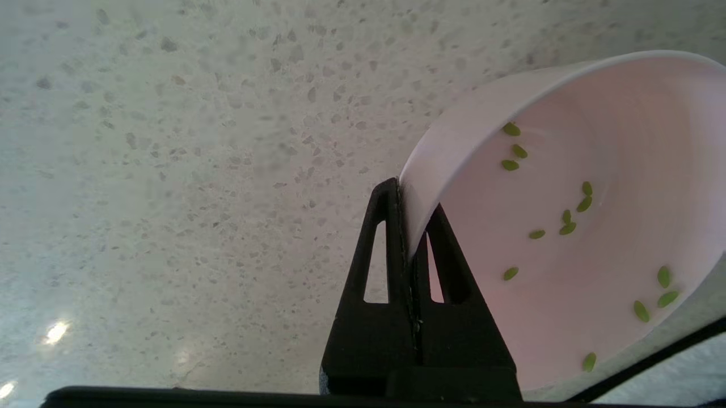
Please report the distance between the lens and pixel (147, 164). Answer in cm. 14.3 cm
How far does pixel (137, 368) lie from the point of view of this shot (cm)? 20.7 cm
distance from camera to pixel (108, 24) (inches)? 4.6 in
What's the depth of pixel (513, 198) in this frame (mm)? 152 mm
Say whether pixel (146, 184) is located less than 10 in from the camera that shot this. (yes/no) Yes
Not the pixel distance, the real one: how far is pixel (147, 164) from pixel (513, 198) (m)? 0.146 m
